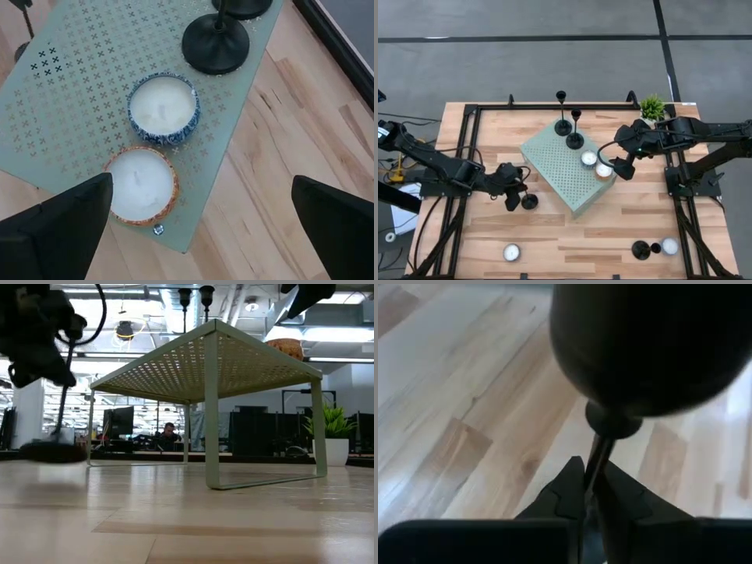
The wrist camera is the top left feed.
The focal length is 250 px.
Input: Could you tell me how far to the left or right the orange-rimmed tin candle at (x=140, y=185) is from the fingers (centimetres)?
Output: 4.1 cm to the left
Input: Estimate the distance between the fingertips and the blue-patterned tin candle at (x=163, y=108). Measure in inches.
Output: 4.5 in
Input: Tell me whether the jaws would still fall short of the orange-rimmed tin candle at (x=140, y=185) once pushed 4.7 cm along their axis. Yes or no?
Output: yes
